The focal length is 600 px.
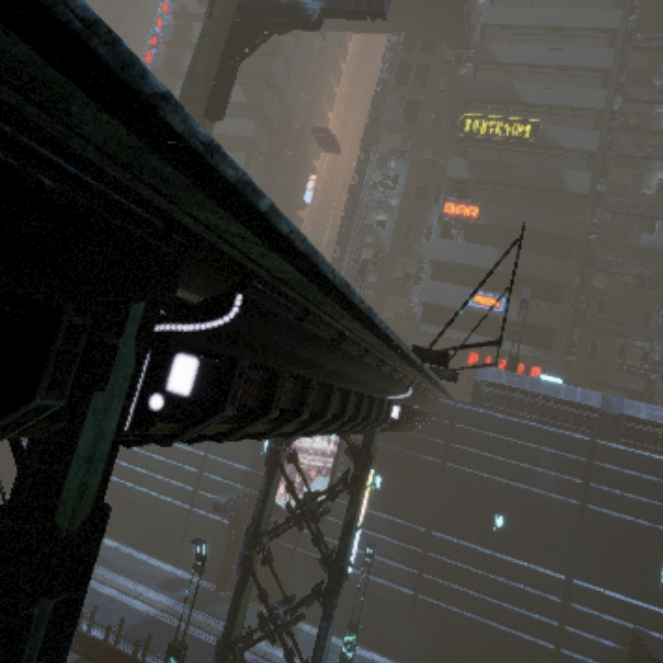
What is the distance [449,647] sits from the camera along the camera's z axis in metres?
28.8

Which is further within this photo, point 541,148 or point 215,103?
point 541,148

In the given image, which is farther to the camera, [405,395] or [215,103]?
[215,103]

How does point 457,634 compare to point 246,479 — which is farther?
point 246,479

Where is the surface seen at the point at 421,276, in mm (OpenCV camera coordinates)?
(6444, -4213, 44160)

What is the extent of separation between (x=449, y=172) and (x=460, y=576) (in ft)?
84.0

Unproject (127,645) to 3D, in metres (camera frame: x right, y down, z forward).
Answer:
(-7.04, 10.56, 21.01)

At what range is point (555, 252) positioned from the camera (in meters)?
39.6

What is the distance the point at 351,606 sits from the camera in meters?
30.0

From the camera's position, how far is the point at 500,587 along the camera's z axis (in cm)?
2849

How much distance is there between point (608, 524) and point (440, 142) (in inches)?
1129

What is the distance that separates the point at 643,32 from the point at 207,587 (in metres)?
47.6

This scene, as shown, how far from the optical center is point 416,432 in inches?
1196

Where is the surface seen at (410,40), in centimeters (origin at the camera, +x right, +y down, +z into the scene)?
(604, -2263, 4461)

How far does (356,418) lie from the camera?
39.9ft

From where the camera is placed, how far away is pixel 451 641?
94.6ft

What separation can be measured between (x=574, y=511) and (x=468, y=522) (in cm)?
457

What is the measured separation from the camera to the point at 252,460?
3209cm

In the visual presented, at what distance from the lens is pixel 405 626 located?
2935 cm

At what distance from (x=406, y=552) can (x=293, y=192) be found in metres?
39.3

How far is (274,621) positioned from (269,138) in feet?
139

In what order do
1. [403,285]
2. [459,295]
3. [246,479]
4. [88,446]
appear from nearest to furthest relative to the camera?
1. [88,446]
2. [246,479]
3. [459,295]
4. [403,285]

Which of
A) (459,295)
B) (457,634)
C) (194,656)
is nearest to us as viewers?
(194,656)
